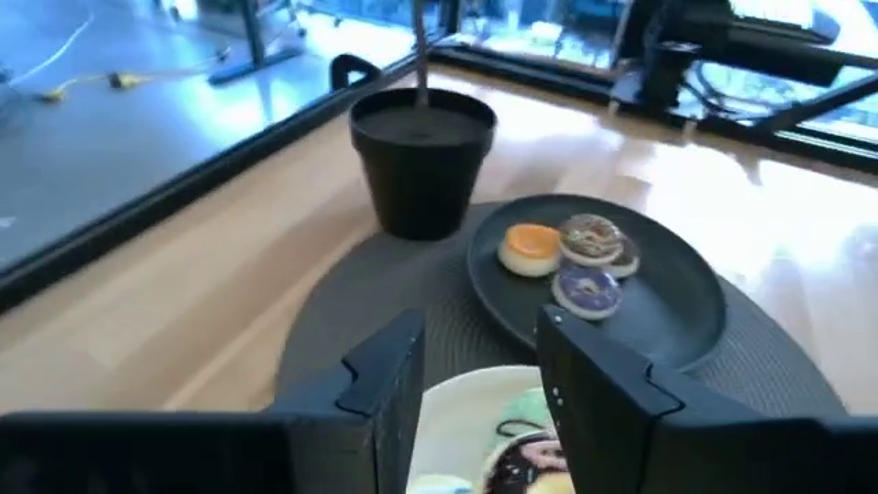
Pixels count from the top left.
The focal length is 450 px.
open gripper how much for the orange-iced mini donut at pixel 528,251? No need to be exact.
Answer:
Probably around 5 centimeters.
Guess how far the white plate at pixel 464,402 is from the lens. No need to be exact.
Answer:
Approximately 25 centimeters.
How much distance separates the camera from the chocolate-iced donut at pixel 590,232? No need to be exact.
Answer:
Approximately 34 centimeters.
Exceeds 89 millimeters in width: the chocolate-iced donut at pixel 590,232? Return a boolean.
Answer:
False
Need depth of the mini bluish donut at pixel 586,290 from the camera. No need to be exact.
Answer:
33 centimeters or so.
